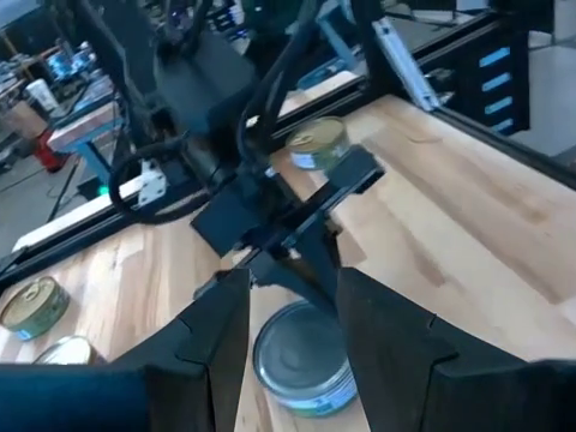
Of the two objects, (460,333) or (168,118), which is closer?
(460,333)

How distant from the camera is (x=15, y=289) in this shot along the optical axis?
609 mm

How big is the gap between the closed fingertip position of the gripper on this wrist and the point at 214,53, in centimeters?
20.2

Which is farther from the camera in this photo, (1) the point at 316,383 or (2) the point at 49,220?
(2) the point at 49,220

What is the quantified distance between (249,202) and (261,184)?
0.01m

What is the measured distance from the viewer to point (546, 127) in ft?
6.20

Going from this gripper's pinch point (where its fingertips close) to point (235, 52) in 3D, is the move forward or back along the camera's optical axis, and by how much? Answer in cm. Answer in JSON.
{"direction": "forward", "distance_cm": 14.9}

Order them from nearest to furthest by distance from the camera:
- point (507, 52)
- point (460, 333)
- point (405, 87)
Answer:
point (460, 333) → point (405, 87) → point (507, 52)

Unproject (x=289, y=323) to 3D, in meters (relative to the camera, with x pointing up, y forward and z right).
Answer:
(-0.086, 0.311, 0.001)

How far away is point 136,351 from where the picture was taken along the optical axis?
6.1cm

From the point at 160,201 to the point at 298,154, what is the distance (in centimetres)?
24.6

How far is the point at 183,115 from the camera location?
0.805 ft

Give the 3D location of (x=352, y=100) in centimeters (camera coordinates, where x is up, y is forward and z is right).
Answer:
(18.6, 63.5, 10.2)

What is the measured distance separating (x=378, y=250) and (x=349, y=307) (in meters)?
0.30

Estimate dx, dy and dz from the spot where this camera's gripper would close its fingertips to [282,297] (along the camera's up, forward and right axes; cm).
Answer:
(-6.1, 27.7, -0.9)

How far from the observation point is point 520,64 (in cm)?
66.7

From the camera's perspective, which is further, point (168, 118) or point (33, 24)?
point (33, 24)

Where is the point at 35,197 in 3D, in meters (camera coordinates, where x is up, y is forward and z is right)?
(0.191, 3.794, -2.586)

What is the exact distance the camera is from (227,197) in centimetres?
24.5

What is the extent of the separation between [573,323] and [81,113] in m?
1.80

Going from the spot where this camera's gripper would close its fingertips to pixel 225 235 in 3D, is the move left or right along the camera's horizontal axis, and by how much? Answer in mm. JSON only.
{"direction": "left", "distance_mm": 44}

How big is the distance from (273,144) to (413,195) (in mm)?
277

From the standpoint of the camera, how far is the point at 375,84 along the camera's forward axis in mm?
629

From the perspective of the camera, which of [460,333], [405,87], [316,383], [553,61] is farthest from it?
[553,61]

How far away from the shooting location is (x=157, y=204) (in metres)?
0.63

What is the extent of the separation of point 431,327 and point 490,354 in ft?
0.04

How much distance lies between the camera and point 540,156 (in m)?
0.40
